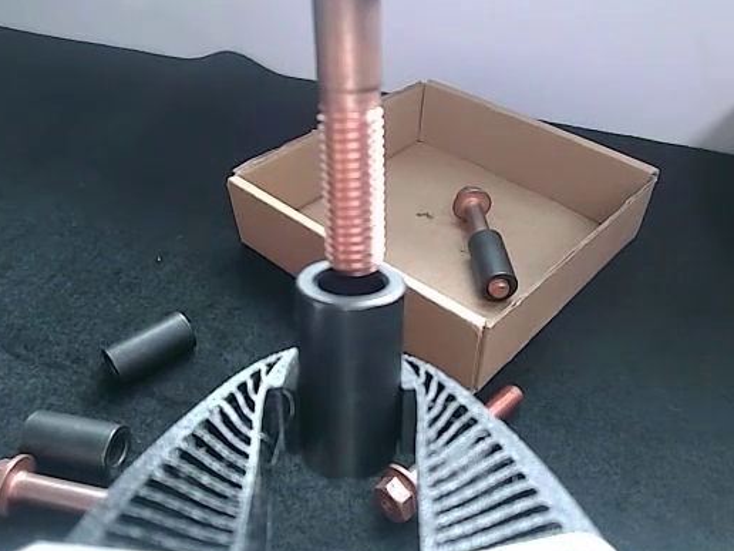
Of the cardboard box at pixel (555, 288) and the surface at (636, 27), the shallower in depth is the cardboard box at pixel (555, 288).
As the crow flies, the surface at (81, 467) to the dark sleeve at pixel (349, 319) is 17.8 centimetres.
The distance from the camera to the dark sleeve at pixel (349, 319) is 10.5 centimetres.
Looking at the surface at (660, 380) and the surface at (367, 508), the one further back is the surface at (660, 380).
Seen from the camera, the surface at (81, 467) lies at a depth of 23.8 centimetres.
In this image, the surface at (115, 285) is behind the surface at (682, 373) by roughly 4.6 centimetres.
